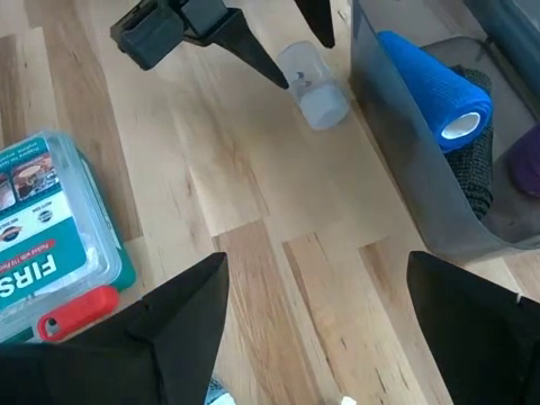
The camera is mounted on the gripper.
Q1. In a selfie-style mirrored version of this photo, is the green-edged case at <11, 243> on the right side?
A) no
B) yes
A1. B) yes

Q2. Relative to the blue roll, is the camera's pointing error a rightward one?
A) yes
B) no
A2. B) no

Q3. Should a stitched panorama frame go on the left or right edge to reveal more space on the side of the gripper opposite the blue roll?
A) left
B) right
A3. A) left

